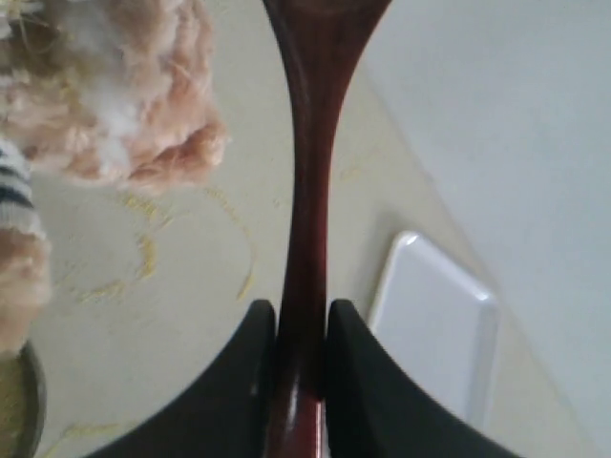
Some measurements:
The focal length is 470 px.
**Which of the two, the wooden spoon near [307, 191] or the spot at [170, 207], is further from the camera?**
The spot at [170, 207].

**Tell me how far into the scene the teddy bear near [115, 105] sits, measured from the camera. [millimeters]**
190 mm.

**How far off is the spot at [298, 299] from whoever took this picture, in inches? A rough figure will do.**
4 in.

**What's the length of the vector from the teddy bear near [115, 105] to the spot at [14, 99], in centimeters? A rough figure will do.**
3 cm.

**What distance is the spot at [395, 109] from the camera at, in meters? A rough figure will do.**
0.56 m.

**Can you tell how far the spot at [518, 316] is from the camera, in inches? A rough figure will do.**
24 in.

